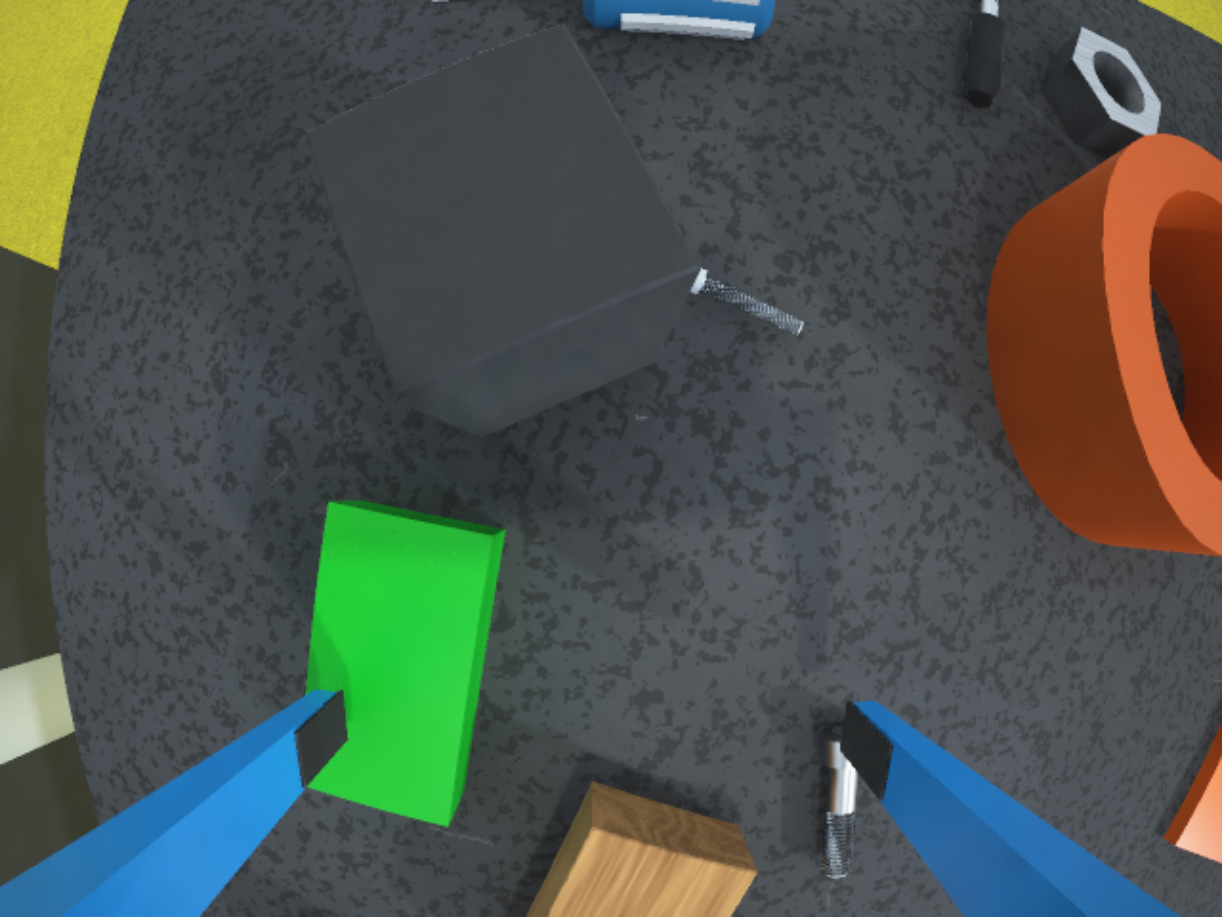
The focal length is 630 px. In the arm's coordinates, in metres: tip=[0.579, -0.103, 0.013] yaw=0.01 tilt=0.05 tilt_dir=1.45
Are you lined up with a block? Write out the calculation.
Block: pixel (401, 652)
Going straight down, the gripper lands at: (594, 694)
Gap right in the picture ≈ -0.040 m
Gap up in the picture ≈ 0.013 m
Picture right, in the arm's axes = (cos(yaw), sin(yaw)) = (cos(0.01), sin(0.01)) = (1.000, 0.010)
Picture up, in the arm's axes = (-sin(yaw), cos(yaw)) = (-0.010, 1.000)
Move = gap right · picture right + gap up · picture up = -0.040 · (1.000, 0.010) + 0.013 · (-0.010, 1.000) = (-0.040, 0.013) m
Goal = tip + move = (0.579, -0.103) + (-0.040, 0.013) = (0.539, -0.090) m
Length of the move = √((-0.040)² + 0.013²) = 0.042 m
Lined up (within 0.02 m)? 0.042 ≥ 0.02, so no
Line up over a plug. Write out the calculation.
Plug: pixel (984, 56)
Going straight down, the gripper lands at: (594, 694)
Gap right in the picture ≈ 0.114 m
Gap up in the picture ≈ 0.177 m
Picture right, in the arm's axes = (cos(yaw), sin(yaw)) = (cos(0.01), sin(0.01)) = (1.000, 0.010)
Picture up, in the arm's axes = (-sin(yaw), cos(yaw)) = (-0.010, 1.000)
Move = gap right · picture right + gap up · picture up = 0.114 · (1.000, 0.010) + 0.177 · (-0.010, 1.000) = (0.112, 0.178) m
Goal = tip + move = (0.579, -0.103) + (0.112, 0.178) = (0.691, 0.075) m
Length of the move = √(0.112² + 0.178²) = 0.210 m
Lined up before moving (within 0.02 m)? 0.210 ≥ 0.02, so no
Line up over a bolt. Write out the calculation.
Bolt: pixel (839, 803)
Going straight down, the gripper lands at: (594, 694)
Gap right in the picture ≈ 0.060 m
Gap up in the picture ≈ -0.028 m
Picture right, in the arm's axes = (cos(yaw), sin(yaw)) = (cos(0.01), sin(0.01)) = (1.000, 0.010)
Picture up, in the arm's axes = (-sin(yaw), cos(yaw)) = (-0.010, 1.000)
Move = gap right · picture right + gap up · picture up = 0.060 · (1.000, 0.010) + (-0.028) · (-0.010, 1.000) = (0.060, -0.027) m
Goal = tip + move = (0.579, -0.103) + (0.060, -0.027) = (0.639, -0.130) m
Length of the move = √(0.060² + (-0.027)²) = 0.066 m
Lined up before moving (within 0.02 m)? 0.066 ≥ 0.02, so no
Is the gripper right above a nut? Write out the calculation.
Nut: pixel (1089, 100)
Going straight down, the gripper lands at: (594, 694)
Gap right in the picture ≈ 0.152 m
Gap up in the picture ≈ 0.168 m
Picture right, in the arm's axes = (cos(yaw), sin(yaw)) = (cos(0.01), sin(0.01)) = (1.000, 0.010)
Picture up, in the arm's axes = (-sin(yaw), cos(yaw)) = (-0.010, 1.000)
Move = gap right · picture right + gap up · picture up = 0.152 · (1.000, 0.010) + 0.168 · (-0.010, 1.000) = (0.150, 0.170) m
Goal = tip + move = (0.579, -0.103) + (0.150, 0.170) = (0.729, 0.067) m
Length of the move = √(0.150² + 0.170²) = 0.227 m
Lined up (within 0.02 m)? 0.227 ≥ 0.02, so no
